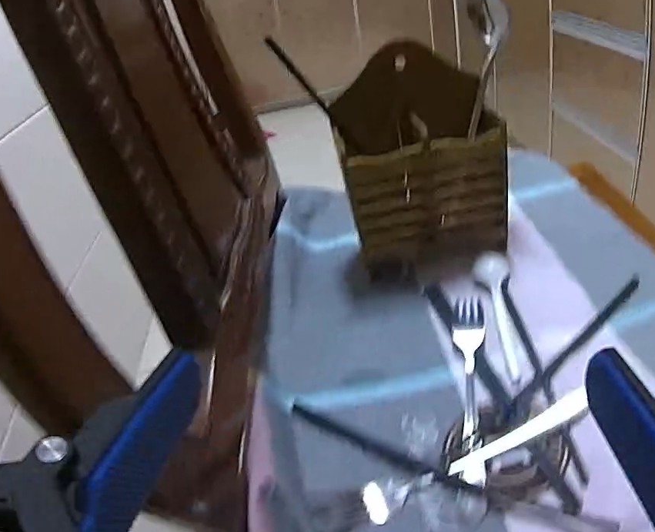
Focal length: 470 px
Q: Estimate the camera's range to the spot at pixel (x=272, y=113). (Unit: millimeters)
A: roughly 2298 millimeters
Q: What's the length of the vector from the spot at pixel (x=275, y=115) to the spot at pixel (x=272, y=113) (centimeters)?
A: roughly 4.0 centimeters
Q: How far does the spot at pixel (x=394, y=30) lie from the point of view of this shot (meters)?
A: roughly 2.114 meters
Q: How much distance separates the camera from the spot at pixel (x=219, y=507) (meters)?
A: roughly 0.206 meters
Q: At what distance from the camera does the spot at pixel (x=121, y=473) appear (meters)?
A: roughly 0.075 meters
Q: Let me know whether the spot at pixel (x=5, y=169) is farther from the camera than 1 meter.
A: no
